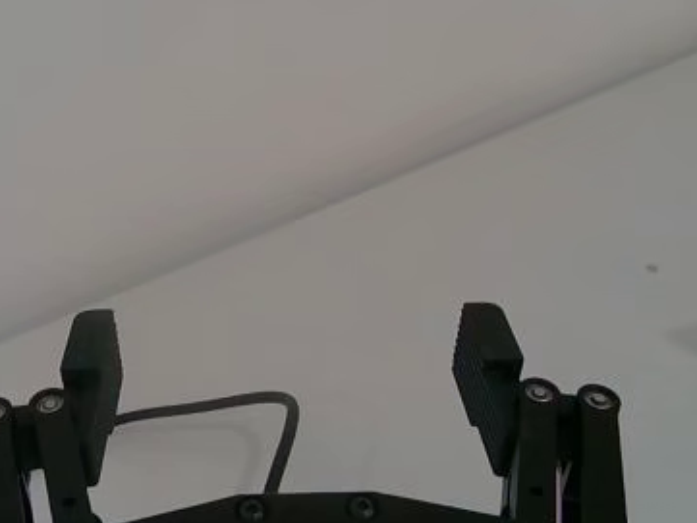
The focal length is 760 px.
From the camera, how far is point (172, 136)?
430mm

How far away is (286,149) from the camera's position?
47.6 centimetres

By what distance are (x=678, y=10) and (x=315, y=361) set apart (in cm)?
43.8

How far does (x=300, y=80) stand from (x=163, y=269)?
0.143m

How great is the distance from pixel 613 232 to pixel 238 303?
0.717ft

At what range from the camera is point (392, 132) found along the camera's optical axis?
52.0 centimetres

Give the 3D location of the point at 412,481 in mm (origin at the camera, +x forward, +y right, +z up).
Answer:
(333, 27, -96)

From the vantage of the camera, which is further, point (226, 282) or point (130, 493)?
point (226, 282)

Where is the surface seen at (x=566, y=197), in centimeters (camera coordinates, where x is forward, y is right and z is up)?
(49.2, 13.4, 3.9)

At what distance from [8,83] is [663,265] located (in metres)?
0.350

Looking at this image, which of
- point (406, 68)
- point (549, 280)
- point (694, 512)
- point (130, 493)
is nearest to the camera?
point (694, 512)

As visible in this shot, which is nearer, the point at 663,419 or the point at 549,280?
the point at 663,419

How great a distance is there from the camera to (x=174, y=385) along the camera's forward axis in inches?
15.82

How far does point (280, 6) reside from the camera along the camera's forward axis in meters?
0.444

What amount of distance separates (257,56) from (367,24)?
3.14 inches

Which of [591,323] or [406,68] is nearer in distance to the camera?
[591,323]

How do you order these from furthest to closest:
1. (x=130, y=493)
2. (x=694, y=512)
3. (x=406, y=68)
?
1. (x=406, y=68)
2. (x=130, y=493)
3. (x=694, y=512)

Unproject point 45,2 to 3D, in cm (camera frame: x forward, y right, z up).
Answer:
(36.9, -15.2, 13.0)

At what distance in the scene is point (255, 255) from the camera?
0.481 metres

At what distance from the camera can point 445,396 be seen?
1.222 feet

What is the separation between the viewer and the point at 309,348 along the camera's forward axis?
41.2 centimetres

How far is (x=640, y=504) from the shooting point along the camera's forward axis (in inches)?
11.68

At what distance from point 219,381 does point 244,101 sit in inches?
6.54
